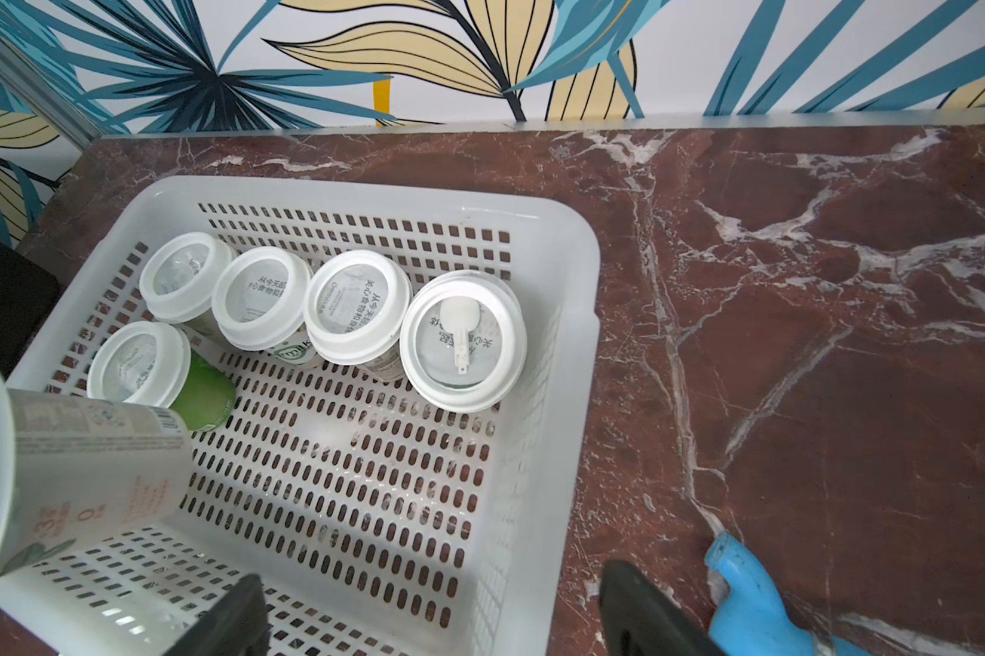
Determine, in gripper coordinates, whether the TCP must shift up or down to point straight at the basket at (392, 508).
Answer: Down.
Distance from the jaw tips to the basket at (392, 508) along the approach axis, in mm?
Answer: 138 millimetres.
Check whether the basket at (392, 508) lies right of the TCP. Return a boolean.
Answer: False
